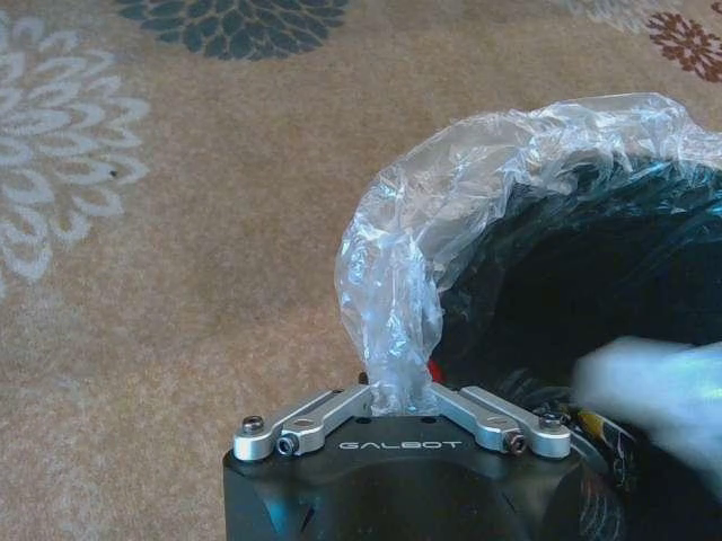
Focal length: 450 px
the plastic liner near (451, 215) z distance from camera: 164 millimetres
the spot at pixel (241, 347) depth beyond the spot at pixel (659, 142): 262 millimetres
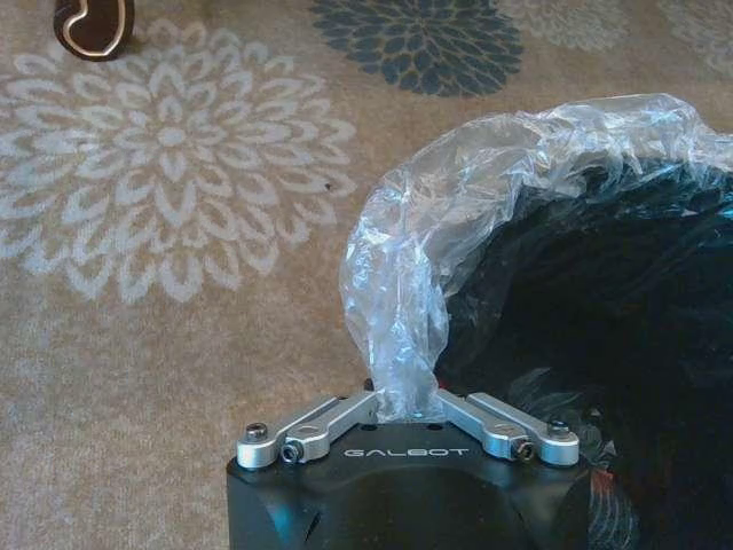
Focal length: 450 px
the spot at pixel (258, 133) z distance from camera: 576 millimetres
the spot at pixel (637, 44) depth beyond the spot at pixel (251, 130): 316 millimetres
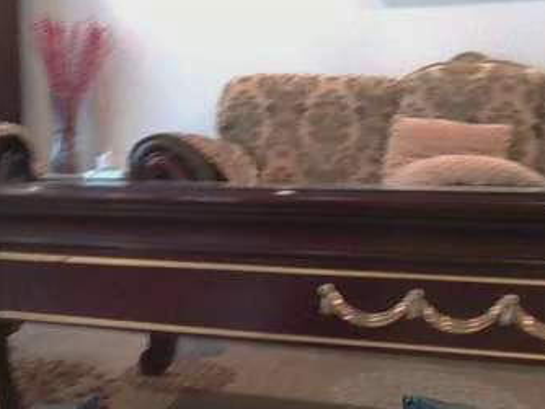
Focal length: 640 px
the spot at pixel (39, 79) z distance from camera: 3297 millimetres
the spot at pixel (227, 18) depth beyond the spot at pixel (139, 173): 875 millimetres
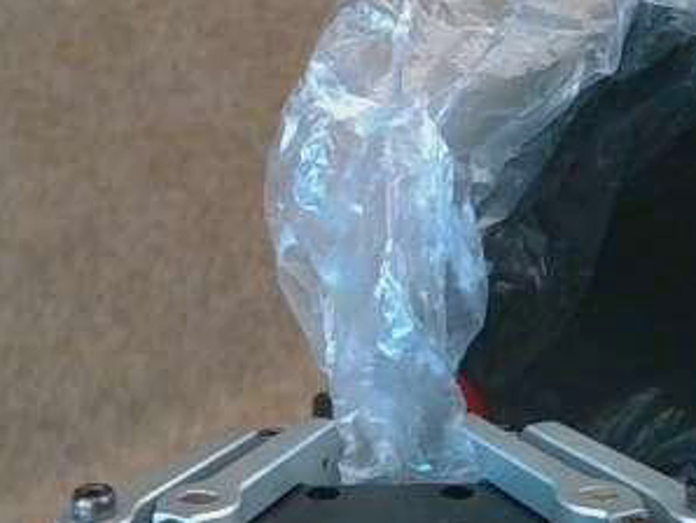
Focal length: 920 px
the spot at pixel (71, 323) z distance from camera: 496 millimetres
